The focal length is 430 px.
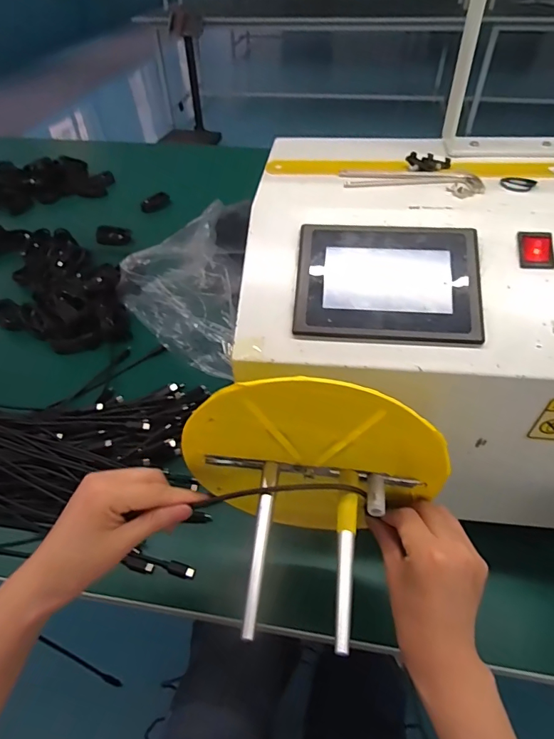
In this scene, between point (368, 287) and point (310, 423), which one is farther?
point (368, 287)

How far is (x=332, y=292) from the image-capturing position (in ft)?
1.088

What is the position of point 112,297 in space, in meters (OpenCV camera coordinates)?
(-0.273, -0.120, 0.709)

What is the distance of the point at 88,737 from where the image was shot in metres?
0.534

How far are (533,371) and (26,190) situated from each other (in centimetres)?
109.8

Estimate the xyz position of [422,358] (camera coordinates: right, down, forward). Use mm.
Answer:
(106, -8, 313)

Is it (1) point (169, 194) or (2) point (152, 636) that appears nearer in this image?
(2) point (152, 636)

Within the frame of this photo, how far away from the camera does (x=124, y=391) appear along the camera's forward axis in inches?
23.19

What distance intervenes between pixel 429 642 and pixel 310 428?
15.8cm

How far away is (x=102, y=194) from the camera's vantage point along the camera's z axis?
1.017m

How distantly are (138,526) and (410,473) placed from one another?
8.02 inches

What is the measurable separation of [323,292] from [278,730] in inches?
23.89

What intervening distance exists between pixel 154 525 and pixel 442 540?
20.6cm

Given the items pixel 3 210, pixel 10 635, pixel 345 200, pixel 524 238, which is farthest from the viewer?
pixel 3 210

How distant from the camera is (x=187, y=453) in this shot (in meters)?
0.341

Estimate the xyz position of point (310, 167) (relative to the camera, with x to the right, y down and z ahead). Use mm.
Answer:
(33, -199, 422)

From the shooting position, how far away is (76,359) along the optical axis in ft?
2.195

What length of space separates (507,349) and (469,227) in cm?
10.6

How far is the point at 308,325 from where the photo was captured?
12.76 inches

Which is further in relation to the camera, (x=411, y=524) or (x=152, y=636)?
(x=152, y=636)

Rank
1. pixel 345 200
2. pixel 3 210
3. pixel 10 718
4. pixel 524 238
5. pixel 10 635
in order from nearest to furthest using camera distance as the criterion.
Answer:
pixel 10 635, pixel 524 238, pixel 345 200, pixel 10 718, pixel 3 210

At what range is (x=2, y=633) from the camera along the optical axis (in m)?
0.272

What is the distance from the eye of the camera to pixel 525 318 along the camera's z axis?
31.8cm
